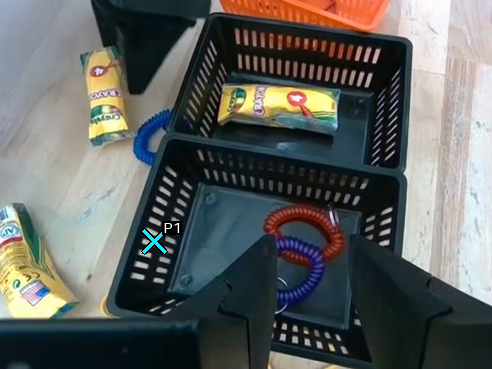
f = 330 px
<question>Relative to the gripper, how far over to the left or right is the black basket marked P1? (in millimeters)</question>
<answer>89 mm to the left</answer>
